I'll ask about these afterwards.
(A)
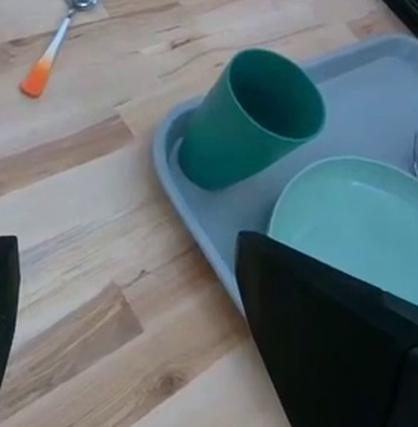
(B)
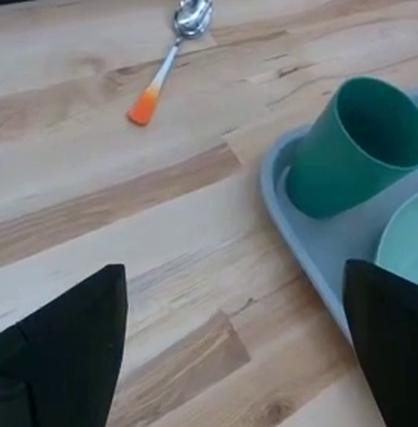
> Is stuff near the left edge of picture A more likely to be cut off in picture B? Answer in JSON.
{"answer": "no"}
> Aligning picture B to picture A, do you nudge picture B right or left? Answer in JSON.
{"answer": "left"}
